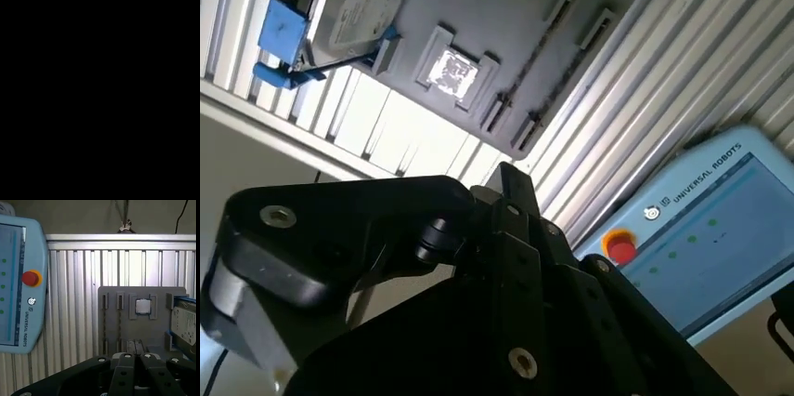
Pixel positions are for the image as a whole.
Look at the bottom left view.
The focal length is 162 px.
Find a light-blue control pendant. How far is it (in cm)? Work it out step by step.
Location: (11, 281)
Edges: (19, 217), (19, 353)
Span in the image = 353 - 217 = 136 px
Actual span ≈ 29.1 cm
Depth = focal length · actual span / span in the image = 162 · 29.1 / 136 = 34.7 cm
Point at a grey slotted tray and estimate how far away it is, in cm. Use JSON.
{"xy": [114, 295], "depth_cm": 37.1}
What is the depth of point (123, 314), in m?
0.377
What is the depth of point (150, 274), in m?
0.378
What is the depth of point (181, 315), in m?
0.320
